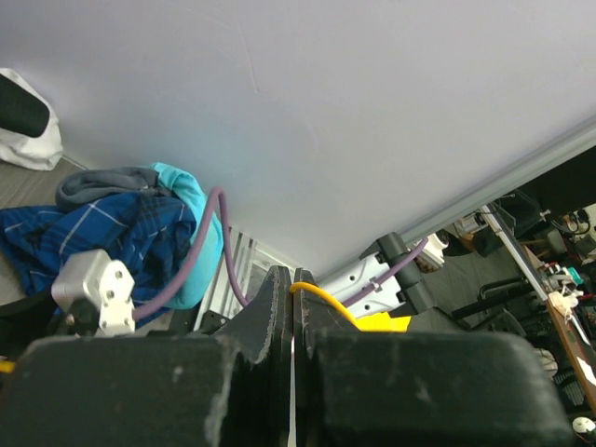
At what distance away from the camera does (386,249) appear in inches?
16.31

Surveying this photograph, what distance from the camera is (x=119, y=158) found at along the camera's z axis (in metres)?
0.70

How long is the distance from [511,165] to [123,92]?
26.71 inches

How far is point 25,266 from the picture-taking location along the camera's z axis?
49.2 cm

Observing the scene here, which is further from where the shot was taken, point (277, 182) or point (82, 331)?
point (277, 182)

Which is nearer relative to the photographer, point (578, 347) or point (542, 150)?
point (542, 150)

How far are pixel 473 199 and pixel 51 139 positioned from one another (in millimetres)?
748

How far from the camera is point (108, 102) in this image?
61.6 cm

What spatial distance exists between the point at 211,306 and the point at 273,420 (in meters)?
0.65

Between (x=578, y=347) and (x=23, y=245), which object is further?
(x=578, y=347)

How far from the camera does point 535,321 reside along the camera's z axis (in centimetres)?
343.0

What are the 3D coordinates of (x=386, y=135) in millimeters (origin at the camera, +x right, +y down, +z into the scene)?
(150, -153, 623)

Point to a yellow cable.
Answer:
[328,297]

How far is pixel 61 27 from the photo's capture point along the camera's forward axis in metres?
0.53

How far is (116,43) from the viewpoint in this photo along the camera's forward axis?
1.778 ft

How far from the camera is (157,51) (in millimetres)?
547

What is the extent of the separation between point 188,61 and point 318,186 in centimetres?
31.6

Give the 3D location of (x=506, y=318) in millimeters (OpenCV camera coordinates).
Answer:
(955, 427, 1671)
